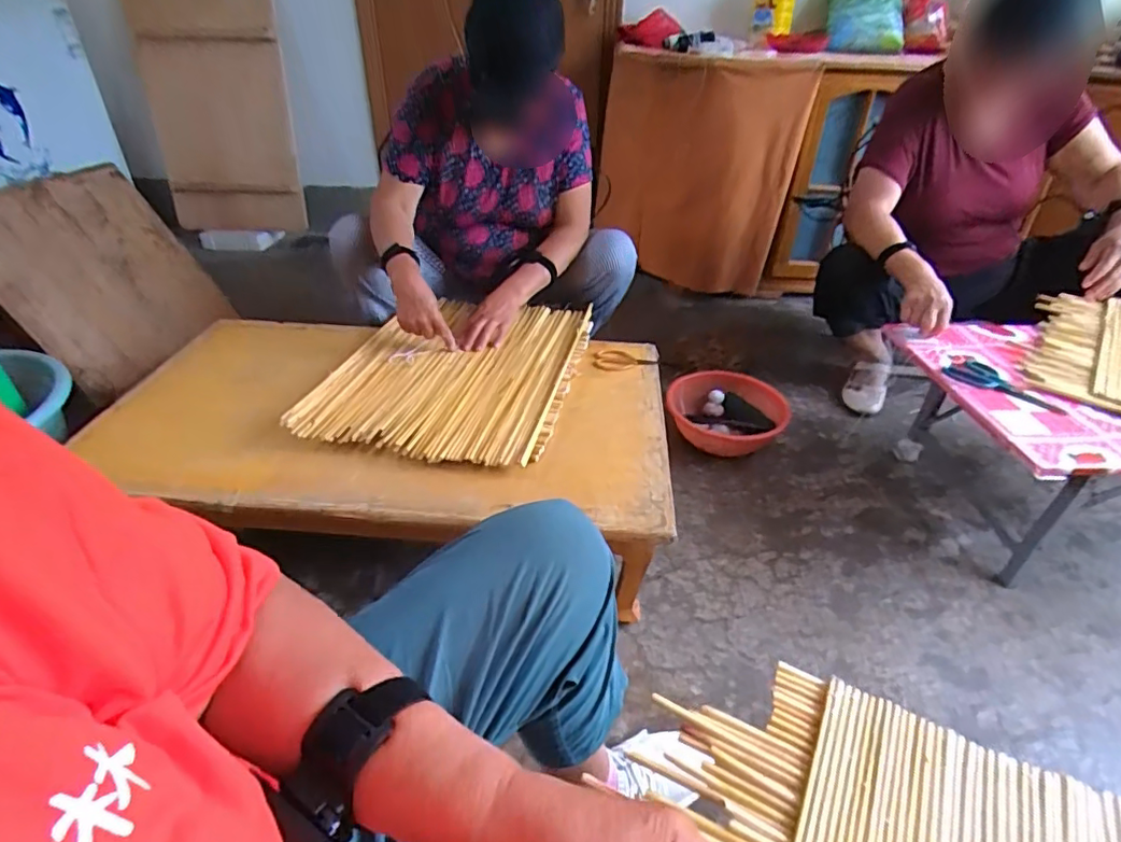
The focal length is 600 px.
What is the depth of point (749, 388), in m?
1.37
